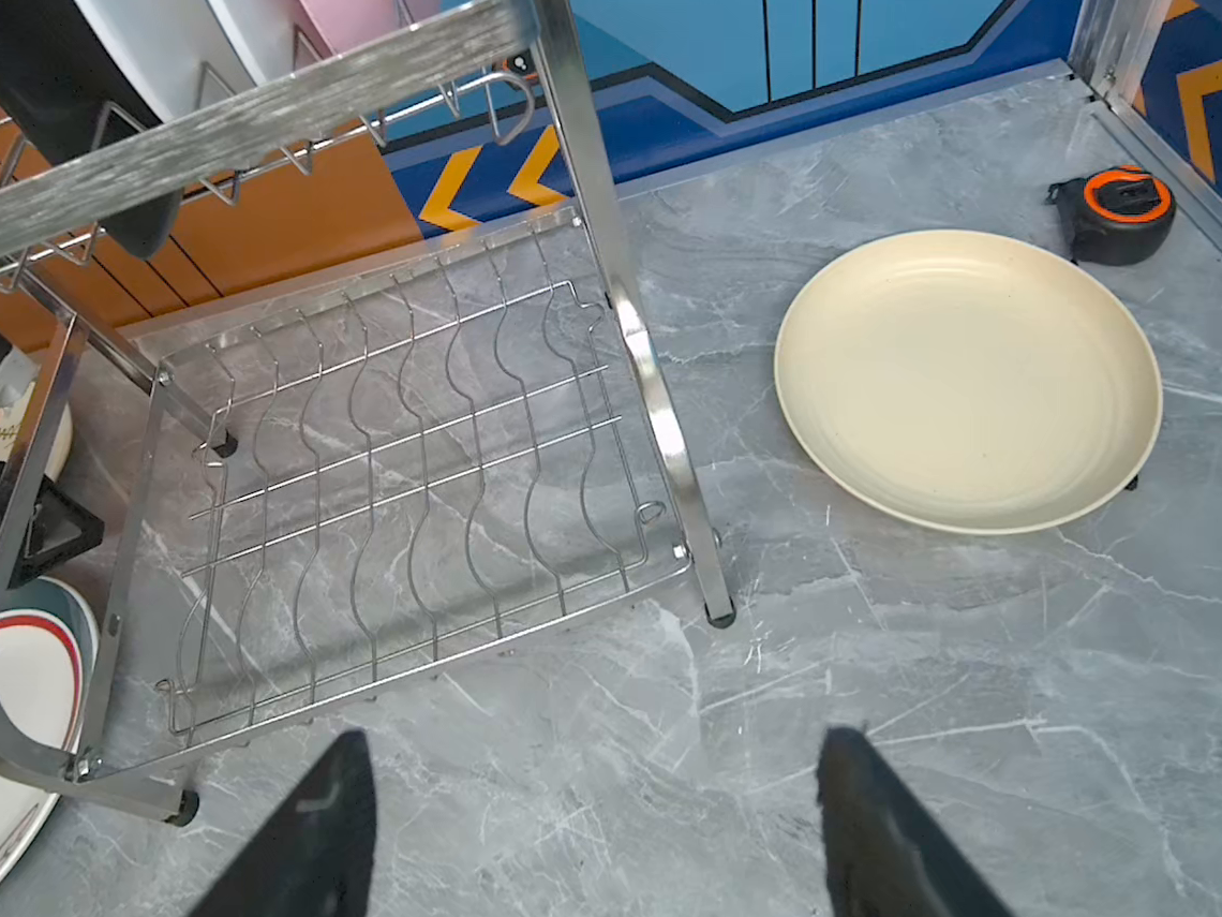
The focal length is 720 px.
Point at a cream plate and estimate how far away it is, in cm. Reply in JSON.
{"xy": [967, 366], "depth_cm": 43.6}
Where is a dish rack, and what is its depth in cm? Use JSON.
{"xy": [410, 438], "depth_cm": 50.7}
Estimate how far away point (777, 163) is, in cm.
58.1
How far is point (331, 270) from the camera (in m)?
0.66
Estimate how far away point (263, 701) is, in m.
0.41
